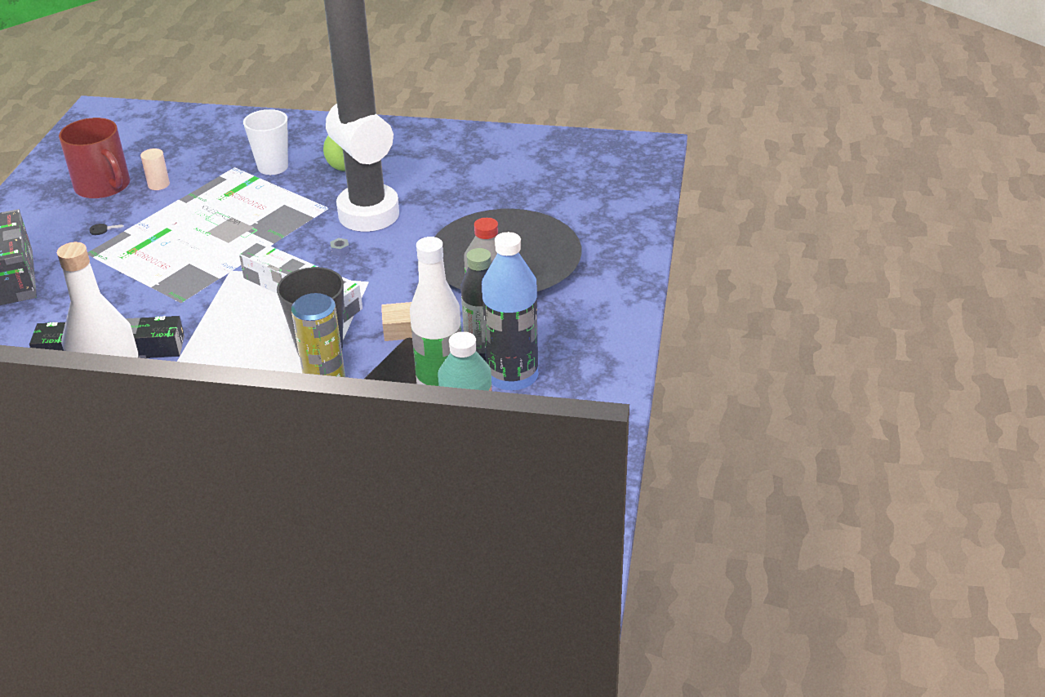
What depth would a depth sensor at the camera report for the cup at (269,139) (metres)?
2.00m.
How far off is the nut at (340,246) from whoever took this picture (metres)?
1.86m.
ok so pixel (530,146) and pixel (903,443), which one is further away from the camera in this shot
Pixel (903,443).
What's the distance from my viewpoint to the key at (102,228) (metres)?
1.93m.
Please tell me the depth of the mug at (95,157) as seen from the camera. (Unit: metres)
1.96m.
From this vantage point, how far off is pixel (214,262) (metres)?
1.86m.
For this image, determine the depth of pixel (553,234). (Unit: metres)
1.88m.
Guess how far pixel (464,151) is from the lens. (Unit: metres)
2.09m.
